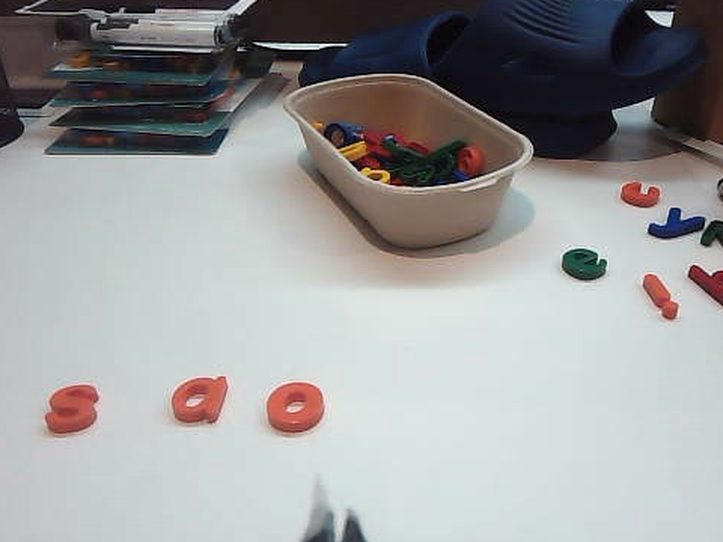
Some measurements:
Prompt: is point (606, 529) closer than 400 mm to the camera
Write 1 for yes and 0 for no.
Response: 1

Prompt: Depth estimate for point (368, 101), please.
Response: 519 mm

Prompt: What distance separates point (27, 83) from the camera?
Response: 674 mm

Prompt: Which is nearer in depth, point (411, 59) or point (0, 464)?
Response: Point (0, 464)

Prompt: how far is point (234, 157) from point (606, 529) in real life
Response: 378 mm

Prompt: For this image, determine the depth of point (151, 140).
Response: 544 mm

